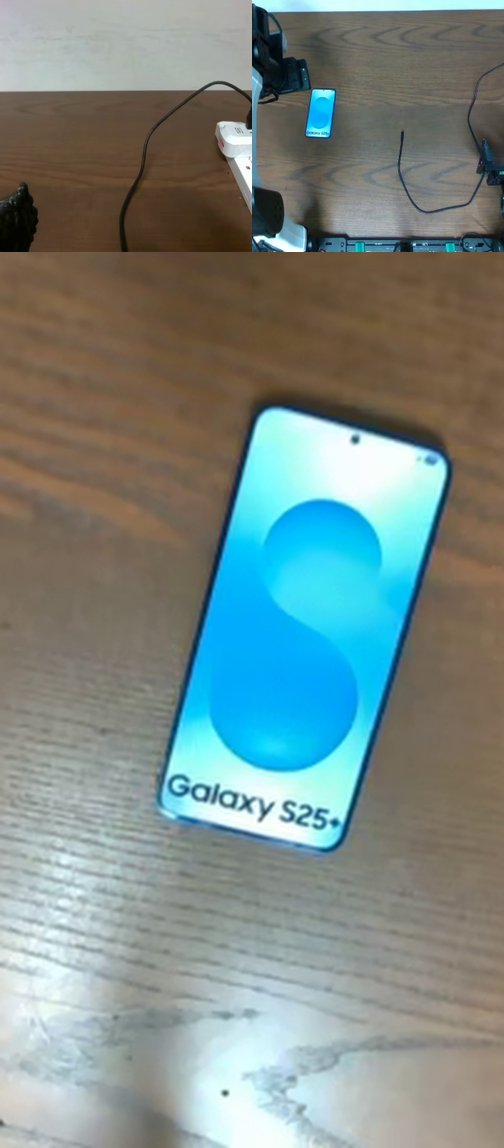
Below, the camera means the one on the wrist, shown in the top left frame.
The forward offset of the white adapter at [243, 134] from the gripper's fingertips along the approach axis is 8.6 inches.
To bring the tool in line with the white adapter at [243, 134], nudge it right.
